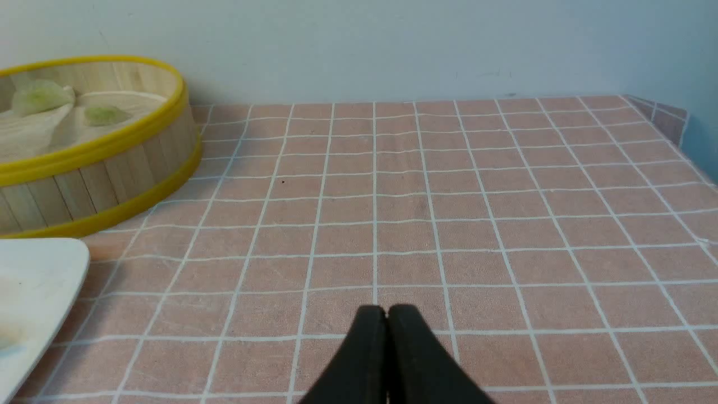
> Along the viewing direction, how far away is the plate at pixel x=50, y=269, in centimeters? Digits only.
35.3
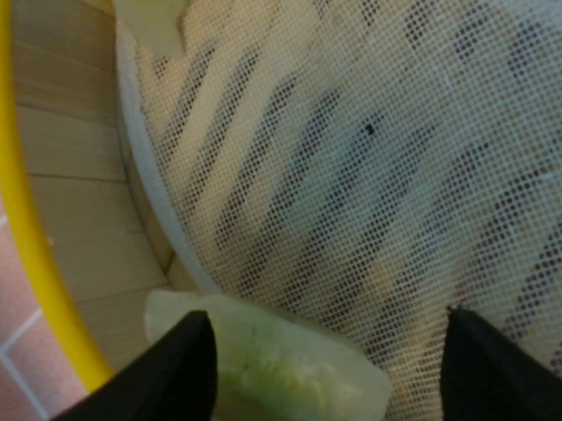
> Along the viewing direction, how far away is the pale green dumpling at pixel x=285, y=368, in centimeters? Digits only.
11.7
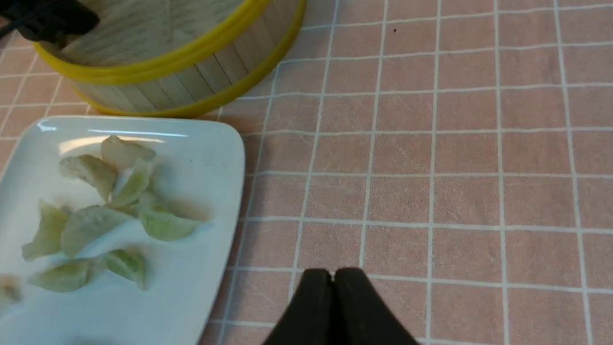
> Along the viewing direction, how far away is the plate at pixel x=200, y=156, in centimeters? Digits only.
44.2
